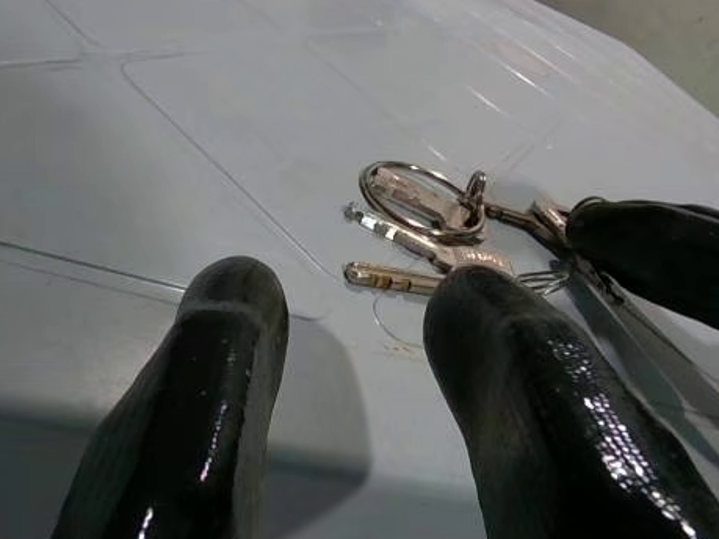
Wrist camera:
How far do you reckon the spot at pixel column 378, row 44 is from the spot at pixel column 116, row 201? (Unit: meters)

0.240 meters.

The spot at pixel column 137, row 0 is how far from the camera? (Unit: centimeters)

23.8 centimeters.

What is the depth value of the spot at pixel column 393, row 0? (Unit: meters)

0.455 meters.

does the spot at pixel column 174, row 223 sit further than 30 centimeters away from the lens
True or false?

False.

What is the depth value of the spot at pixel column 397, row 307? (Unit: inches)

6.2 inches.

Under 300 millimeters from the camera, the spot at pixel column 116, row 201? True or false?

True.

